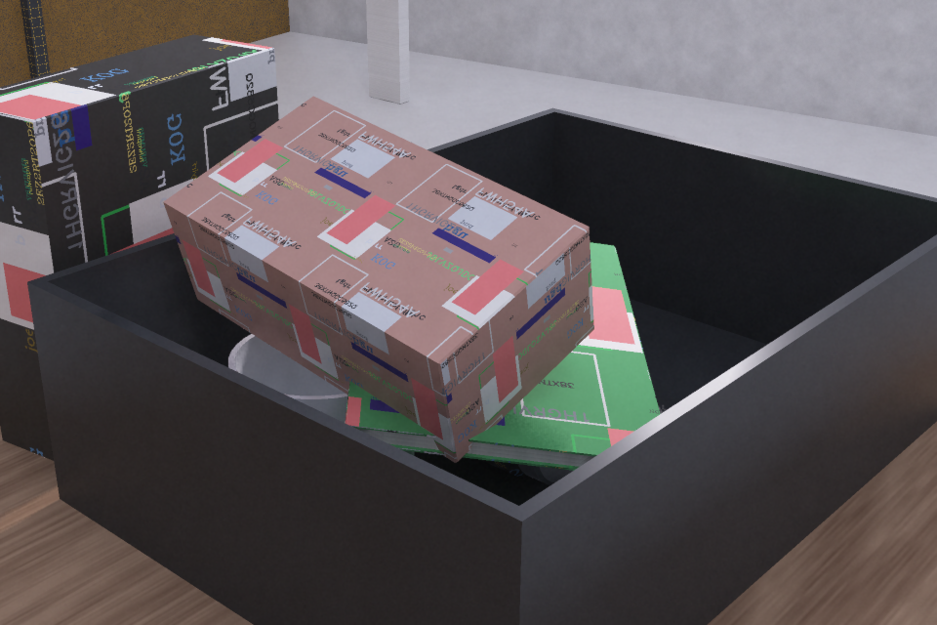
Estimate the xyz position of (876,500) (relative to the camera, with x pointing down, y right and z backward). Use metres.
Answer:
(0.096, 0.208, -0.664)

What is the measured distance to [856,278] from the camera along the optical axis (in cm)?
76.5

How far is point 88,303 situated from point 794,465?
33.0 cm

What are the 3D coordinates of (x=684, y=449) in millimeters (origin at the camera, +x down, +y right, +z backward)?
(53, 84, -508)

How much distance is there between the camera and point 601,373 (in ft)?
2.027

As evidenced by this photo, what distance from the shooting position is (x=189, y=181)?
70.4 cm

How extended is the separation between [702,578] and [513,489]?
0.449 ft

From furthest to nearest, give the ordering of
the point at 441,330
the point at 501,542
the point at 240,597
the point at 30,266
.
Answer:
1. the point at 30,266
2. the point at 240,597
3. the point at 441,330
4. the point at 501,542

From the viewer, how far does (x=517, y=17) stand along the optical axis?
3.949 m

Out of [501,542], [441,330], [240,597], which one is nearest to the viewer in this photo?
[501,542]

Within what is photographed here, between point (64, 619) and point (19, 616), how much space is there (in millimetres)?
21

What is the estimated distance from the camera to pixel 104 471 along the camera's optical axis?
620mm

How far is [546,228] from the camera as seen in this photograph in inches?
22.00

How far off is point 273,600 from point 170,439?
8.3 centimetres

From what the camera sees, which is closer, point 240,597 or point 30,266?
point 240,597

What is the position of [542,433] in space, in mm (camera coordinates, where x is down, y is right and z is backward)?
(52, 32, -566)

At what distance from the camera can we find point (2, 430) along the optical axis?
0.710 m

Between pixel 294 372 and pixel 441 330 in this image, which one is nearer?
pixel 441 330

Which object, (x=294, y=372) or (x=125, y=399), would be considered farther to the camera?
(x=294, y=372)

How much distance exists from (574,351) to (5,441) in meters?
0.320

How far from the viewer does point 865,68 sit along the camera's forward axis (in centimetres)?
342.4

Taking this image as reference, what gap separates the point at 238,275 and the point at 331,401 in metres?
0.071

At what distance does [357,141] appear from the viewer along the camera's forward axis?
0.616 meters
